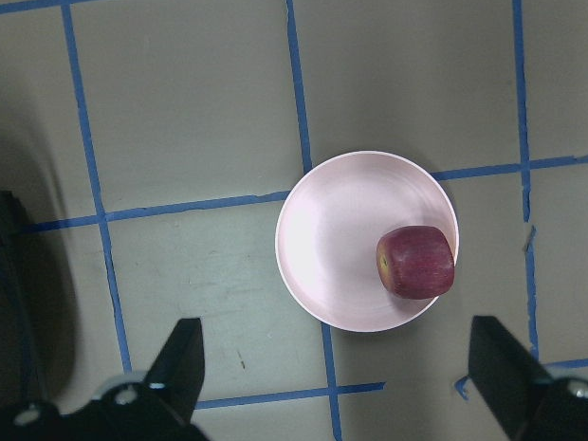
Along the viewing direction, how far away is the spot at (x=82, y=203)? No need to be exact. Tell me briefly.
Answer: Looks like 507 millimeters.
What is the distance between the camera and the spot at (x=251, y=248)? No need to be exact. Tell me briefly.
Answer: 508 millimeters.
What is the direct line distance between the spot at (x=452, y=17) and the spot at (x=82, y=203)? No need to be exact. Tell me briefly.
Answer: The distance is about 455 millimeters.
What's the 3D distance the spot at (x=325, y=296) to the spot at (x=129, y=363)? No need to be exact. Tell me briefly.
Answer: I get 247 millimeters.
Any idea how far the spot at (x=251, y=248) is from the spot at (x=402, y=81)? No need to be exact. Tell me briefly.
Answer: I'd say 249 millimeters.
the depth at the spot at (x=452, y=17)? No need to be exact. Tell me briefly.
Answer: 469 millimeters from the camera.
